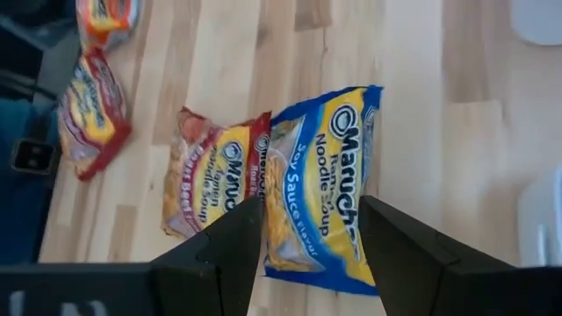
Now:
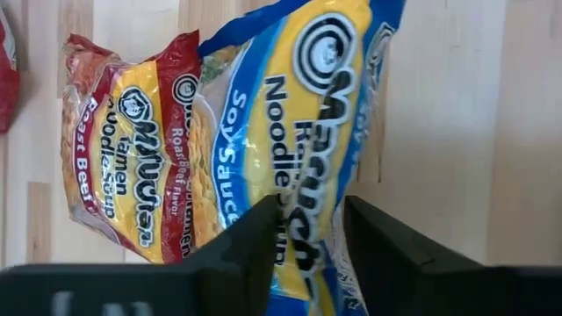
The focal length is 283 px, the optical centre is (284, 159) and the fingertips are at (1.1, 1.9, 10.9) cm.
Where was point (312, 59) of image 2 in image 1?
[337, 124]
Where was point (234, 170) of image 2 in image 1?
[298, 185]
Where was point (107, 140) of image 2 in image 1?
[209, 171]
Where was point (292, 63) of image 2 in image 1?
[328, 127]
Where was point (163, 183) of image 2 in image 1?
[240, 200]
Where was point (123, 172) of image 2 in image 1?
[217, 192]
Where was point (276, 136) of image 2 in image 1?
[321, 163]
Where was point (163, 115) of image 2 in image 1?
[248, 157]
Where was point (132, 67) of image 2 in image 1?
[230, 128]
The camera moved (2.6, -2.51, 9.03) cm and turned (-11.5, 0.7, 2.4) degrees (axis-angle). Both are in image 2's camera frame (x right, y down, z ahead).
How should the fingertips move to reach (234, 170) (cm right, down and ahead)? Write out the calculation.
Same point in image 1: (298, 185)
Lens distortion: small
With the camera's turn undone = (298, 185) rotated by (11.5, -0.7, -2.4) degrees = (294, 127)
Shift in x = 294 - 234 = 60 px
Pixels from centre = 294 - 284 = 10 px
Depth = (focal length * move right - pixels from centre * move ahead) / shift = (283 * 2.6 - 10 * 9.03) / 60 = (735.8 - 90.3) / 60 = 645.5 / 60 = 10.8 cm
Right of the camera = (x - centre x) * depth / focal length = (234 - 284) * 10.8 / 283 = -1.9 cm
Down from the camera = (y - centre y) * depth / focal length = (170 - 159) * 10.8 / 283 = 0.4 cm
From the fingertips = (right, down, depth) - fingertips = (-1.9, 0.4, 10.8) - (1.1, 1.9, 10.9) = (-3.0, -1.5, -0.1) cm
If I closed now, would that point be between the fingertips? maybe
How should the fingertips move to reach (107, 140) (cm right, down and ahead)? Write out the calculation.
Same point in image 1: (209, 171)
Lens distortion: small
With the camera's turn undone = (209, 171) rotated by (11.5, -0.7, -2.4) degrees = (204, 117)
Shift in x = 204 - 107 = 97 px
Pixels from centre = 204 - 284 = -80 px
Depth = (focal length * move right - pixels from centre * move ahead) / shift = (283 * 2.6 - (-80) * 9.03) / 97 = (735.8 - (-722.4)) / 97 = 1458.2 / 97 = 15.0 cm
Right of the camera = (x - centre x) * depth / focal length = (107 - 284) * 15.0 / 283 = -9.4 cm
Down from the camera = (y - centre y) * depth / focal length = (140 - 159) * 15.0 / 283 = -1.0 cm
From the fingertips = (right, down, depth) - fingertips = (-9.4, -1.0, 15.0) - (1.1, 1.9, 10.9) = (-10.5, -2.9, 4.1) cm
If I closed now, would that point be between the fingertips? no
